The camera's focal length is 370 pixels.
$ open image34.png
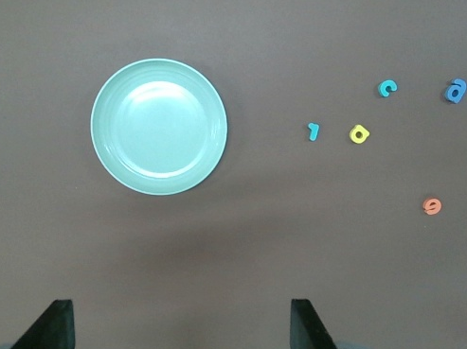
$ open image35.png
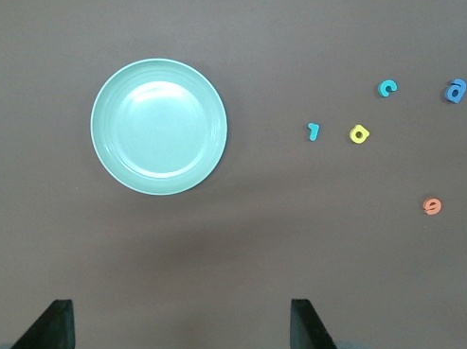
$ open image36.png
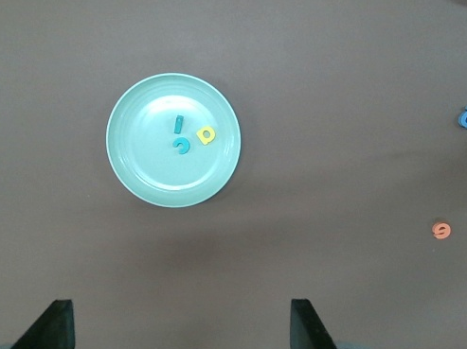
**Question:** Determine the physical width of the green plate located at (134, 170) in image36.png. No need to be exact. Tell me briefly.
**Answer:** That'd be about 20 centimetres.

